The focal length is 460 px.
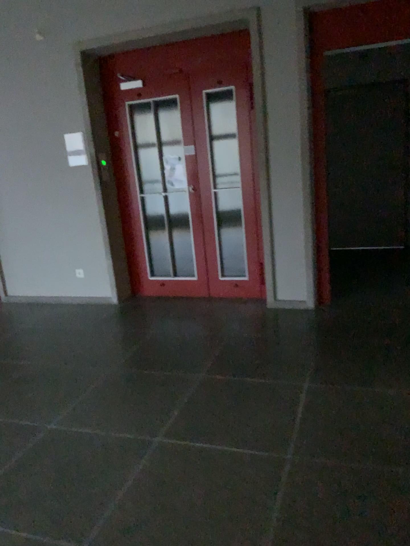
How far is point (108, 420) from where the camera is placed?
2.57 meters

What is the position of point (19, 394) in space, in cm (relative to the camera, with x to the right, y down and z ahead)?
(-120, 83, 296)

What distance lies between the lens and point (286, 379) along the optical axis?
111 inches

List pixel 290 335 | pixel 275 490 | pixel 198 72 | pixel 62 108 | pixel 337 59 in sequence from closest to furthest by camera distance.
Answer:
pixel 275 490 → pixel 290 335 → pixel 337 59 → pixel 198 72 → pixel 62 108

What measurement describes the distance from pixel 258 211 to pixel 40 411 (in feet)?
8.13

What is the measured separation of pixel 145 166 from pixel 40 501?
10.7 feet

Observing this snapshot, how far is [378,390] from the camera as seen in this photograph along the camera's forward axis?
2.62 meters

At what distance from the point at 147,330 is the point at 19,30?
309 centimetres

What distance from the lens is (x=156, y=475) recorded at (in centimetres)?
207

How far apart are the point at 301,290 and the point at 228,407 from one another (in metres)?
1.71

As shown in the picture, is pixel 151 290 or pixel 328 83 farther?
pixel 151 290

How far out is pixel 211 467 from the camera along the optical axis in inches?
82.5

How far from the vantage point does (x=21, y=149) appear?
462 centimetres

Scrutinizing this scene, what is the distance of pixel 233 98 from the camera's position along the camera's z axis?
4027mm

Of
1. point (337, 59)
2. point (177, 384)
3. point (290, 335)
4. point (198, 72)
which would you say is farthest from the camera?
point (198, 72)

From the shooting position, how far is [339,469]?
201 cm

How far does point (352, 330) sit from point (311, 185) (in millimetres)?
1230

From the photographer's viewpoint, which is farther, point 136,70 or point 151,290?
point 151,290

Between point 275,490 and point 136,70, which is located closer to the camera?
point 275,490

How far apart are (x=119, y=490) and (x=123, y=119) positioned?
3.47 meters

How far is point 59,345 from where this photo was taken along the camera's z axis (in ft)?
12.2

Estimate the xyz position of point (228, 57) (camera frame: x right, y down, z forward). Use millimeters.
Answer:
(211, -1813, 3936)

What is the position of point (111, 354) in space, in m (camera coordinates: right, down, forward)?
(-0.71, 0.66, 3.46)
